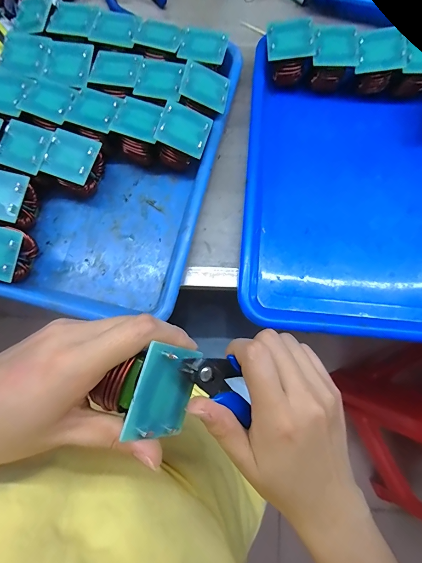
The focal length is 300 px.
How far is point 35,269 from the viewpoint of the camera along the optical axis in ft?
1.002

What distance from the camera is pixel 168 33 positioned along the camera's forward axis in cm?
31.5

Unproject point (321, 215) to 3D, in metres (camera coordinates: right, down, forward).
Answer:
(0.118, -0.071, 0.321)

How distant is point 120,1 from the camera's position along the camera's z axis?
1.270ft

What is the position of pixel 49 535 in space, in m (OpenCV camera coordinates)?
(-0.085, 0.133, 0.159)

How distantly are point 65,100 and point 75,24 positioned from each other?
0.315 feet

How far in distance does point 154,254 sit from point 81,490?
0.199m

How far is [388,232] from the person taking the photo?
1.035 ft

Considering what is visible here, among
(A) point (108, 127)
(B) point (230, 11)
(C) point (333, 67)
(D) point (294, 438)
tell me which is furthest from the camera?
(B) point (230, 11)

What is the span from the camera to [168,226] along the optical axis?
0.313m

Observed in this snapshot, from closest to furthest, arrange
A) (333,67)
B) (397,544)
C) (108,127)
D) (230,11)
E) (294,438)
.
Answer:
1. (294,438)
2. (108,127)
3. (333,67)
4. (230,11)
5. (397,544)

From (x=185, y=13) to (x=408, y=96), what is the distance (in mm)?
295

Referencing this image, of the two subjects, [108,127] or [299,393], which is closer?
[299,393]

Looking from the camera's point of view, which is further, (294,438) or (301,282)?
(301,282)

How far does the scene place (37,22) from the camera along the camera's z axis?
312mm

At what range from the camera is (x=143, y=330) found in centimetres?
14.3

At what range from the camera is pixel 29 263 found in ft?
0.984

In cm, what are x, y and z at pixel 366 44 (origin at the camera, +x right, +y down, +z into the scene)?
(15.9, -24.3, 30.9)

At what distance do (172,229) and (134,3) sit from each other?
31.8 centimetres

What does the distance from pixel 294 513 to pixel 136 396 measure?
12.0 cm

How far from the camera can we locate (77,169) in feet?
0.919

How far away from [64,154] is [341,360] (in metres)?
1.033

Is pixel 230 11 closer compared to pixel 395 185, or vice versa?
pixel 395 185
